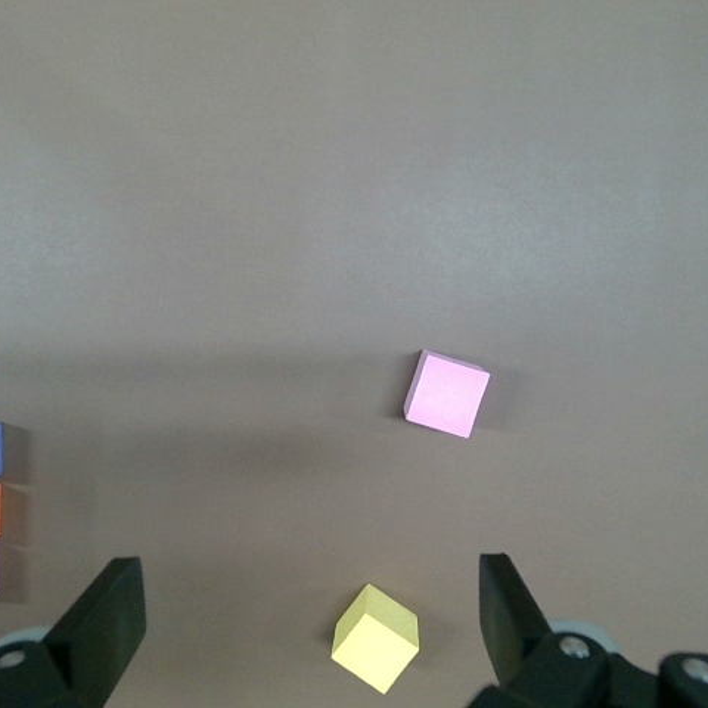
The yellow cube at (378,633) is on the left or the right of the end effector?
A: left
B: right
B

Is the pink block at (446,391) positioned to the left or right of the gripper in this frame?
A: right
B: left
A

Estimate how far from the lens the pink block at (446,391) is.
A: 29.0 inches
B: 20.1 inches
B

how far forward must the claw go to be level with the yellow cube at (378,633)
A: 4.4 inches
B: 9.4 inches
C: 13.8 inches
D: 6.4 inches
C

